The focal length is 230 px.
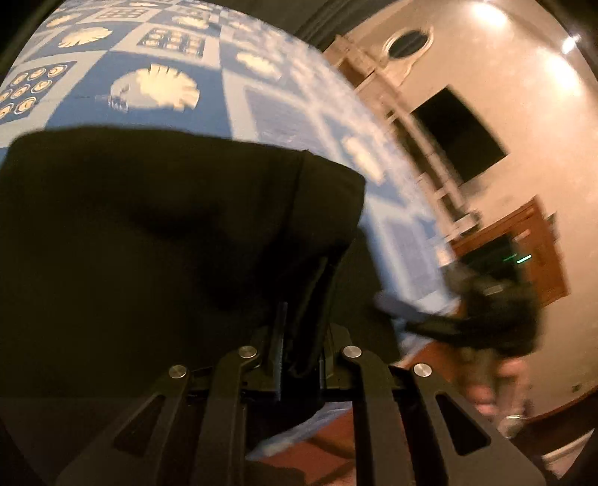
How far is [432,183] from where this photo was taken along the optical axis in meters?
1.470

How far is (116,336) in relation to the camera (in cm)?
9.1

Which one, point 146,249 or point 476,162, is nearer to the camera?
point 146,249

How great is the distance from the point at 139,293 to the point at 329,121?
485 millimetres

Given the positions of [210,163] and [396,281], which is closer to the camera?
[210,163]

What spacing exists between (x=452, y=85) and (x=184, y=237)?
2.496m

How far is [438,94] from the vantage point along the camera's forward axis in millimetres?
1366

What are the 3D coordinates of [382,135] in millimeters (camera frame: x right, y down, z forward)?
(306, -425, 737)

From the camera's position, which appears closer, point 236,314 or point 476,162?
point 236,314

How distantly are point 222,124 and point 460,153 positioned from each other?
1775 mm

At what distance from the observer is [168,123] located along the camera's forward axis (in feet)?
0.591

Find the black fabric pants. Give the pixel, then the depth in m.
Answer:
(168, 243), 0.124 m

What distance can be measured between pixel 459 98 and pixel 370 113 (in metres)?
1.244

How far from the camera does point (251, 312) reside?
0.141 metres

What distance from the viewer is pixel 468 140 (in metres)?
1.223

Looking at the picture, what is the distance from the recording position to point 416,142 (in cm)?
155.9

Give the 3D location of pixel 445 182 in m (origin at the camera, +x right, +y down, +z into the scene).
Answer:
(1.053, -0.485, 1.360)

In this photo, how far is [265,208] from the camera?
127mm
